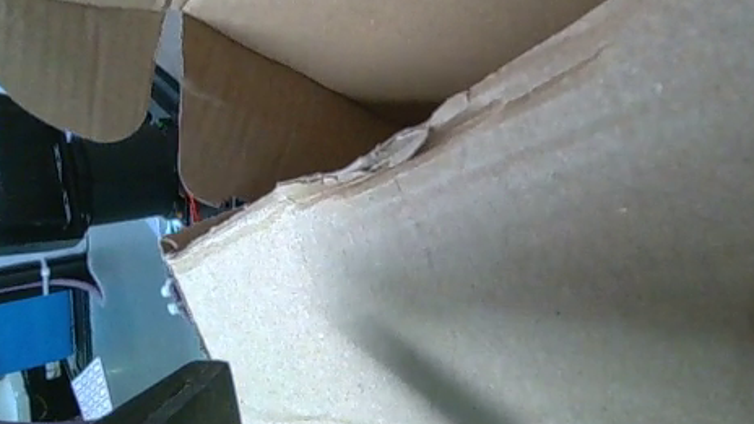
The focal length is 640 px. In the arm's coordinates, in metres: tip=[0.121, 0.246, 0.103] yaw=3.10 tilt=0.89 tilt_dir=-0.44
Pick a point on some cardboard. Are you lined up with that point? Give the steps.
Cardboard: at (683, 234)
Spot straight below the gripper: (460, 397)
Gap right in the picture ≈ 0.035 m
Gap up in the picture ≈ 0.031 m
Picture right, in the arm's axes = (cos(yaw), sin(yaw)) = (cos(3.10), sin(3.10)) = (-0.999, 0.042)
Picture up, in the arm's axes = (-sin(yaw), cos(yaw)) = (-0.042, -0.999)
Move = gap right · picture right + gap up · picture up = 0.035 · (-0.999, 0.042) + 0.031 · (-0.042, -0.999) = (-0.036, -0.029) m
New position = tip + move = (0.121, 0.246) + (-0.036, -0.029) = (0.085, 0.217) m
Length of the move = √((-0.036)² + (-0.029)²) = 0.046 m
Lined up (within 0.02 m)? 0.046 ≥ 0.02, so no
